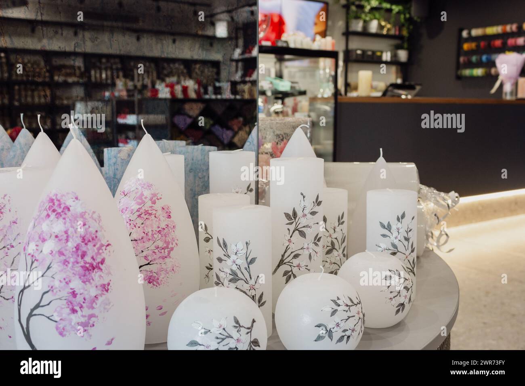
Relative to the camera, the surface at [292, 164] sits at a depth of 79.9 cm.
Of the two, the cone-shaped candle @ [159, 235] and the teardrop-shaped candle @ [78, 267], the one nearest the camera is the teardrop-shaped candle.
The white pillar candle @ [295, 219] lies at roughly 80.9 cm from the camera.
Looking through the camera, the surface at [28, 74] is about 82.4 cm away.
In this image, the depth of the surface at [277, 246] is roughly 81.6 cm.
